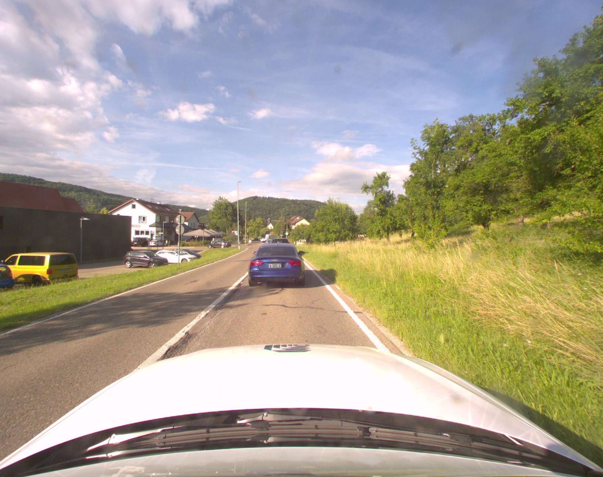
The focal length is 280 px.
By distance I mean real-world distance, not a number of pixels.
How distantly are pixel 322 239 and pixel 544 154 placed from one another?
24.8 meters

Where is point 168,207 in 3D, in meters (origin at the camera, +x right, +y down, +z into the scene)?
(-37.14, -8.35, 75.24)

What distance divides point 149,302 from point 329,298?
4487 mm

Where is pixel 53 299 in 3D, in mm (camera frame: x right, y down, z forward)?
(-7521, 1828, 7927)

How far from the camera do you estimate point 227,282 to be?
9.66 metres

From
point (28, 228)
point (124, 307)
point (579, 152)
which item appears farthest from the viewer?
point (28, 228)

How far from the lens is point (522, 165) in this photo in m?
13.1

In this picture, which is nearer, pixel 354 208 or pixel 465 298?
pixel 465 298

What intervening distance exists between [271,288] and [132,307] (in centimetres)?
380

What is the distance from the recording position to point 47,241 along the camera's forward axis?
27040 mm

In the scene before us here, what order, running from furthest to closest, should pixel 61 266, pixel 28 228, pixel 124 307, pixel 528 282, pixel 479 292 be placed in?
pixel 28 228 > pixel 61 266 > pixel 124 307 > pixel 528 282 > pixel 479 292

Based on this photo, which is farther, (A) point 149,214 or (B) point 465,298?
(A) point 149,214

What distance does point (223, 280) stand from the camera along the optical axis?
10.3m

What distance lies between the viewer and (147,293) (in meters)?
7.71

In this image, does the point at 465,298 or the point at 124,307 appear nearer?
the point at 465,298

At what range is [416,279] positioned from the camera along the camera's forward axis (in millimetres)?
8017

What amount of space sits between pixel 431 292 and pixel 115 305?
7.61 meters

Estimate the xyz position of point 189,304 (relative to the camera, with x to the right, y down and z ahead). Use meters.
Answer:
(-2.66, 1.53, 6.43)

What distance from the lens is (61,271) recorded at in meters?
15.8

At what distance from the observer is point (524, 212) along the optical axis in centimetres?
1483

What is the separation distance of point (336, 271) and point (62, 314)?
8.75 m

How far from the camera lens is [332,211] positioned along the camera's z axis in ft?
118

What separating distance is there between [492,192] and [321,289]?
1818 centimetres
